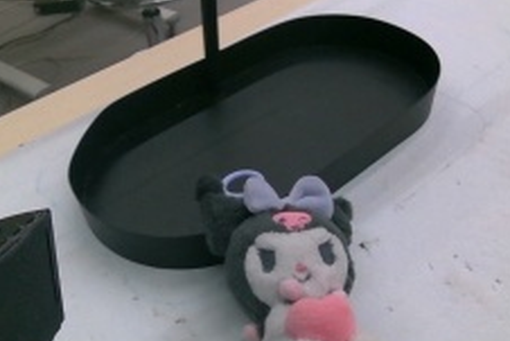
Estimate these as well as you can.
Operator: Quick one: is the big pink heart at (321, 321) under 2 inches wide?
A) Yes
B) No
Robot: A
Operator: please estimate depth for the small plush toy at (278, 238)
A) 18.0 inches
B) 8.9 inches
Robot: B
